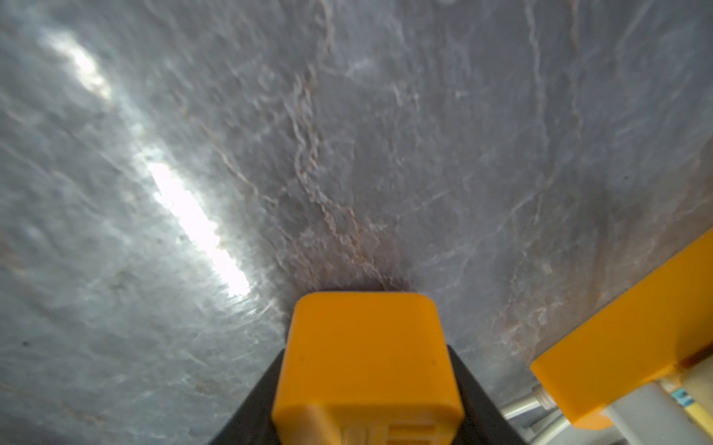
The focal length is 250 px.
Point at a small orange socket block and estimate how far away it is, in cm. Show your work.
Position in the image: (367, 388)
Opposite edges: (282, 368), (452, 368)
Apparent span = 452 - 282 = 170 px
Actual span ~ 4.5 cm
Depth = focal length * actual span / apparent span = 250 * 4.5 / 170 = 6.6 cm
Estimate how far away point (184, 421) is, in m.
0.109
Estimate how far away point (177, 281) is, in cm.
7.1
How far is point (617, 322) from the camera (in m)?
0.130
